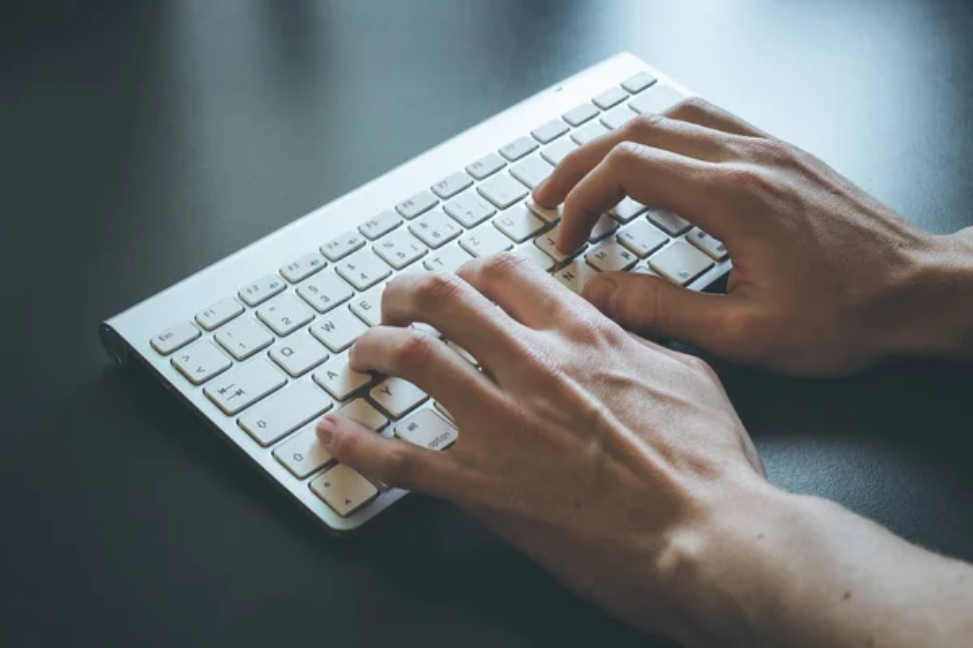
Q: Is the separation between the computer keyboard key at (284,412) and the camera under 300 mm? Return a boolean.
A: false
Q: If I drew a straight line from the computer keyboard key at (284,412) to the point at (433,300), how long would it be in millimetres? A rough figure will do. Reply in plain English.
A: The real-world distance between the computer keyboard key at (284,412) and the point at (433,300) is approximately 57 mm.
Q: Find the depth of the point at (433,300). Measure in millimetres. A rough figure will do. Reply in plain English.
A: The distance between the camera and the point at (433,300) comes out to 556 mm.
